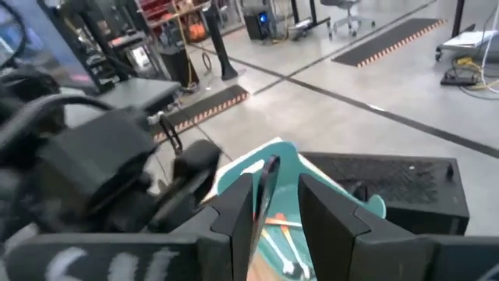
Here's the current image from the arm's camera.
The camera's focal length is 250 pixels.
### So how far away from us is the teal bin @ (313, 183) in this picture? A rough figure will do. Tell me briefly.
Depth: 0.09m.

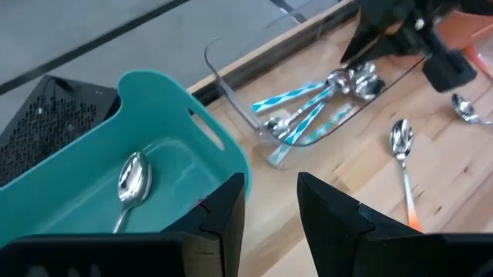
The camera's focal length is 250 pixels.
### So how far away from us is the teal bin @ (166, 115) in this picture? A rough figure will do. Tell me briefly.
Depth: 0.30m.

